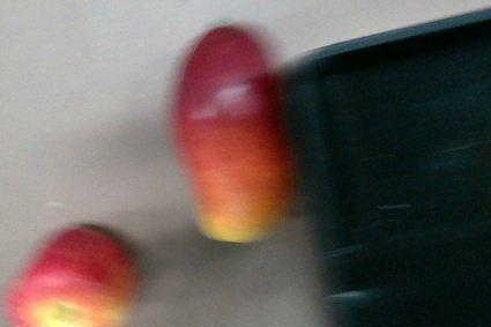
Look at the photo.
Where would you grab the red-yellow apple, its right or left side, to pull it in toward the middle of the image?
Right
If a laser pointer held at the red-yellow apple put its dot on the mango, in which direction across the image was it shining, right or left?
Right
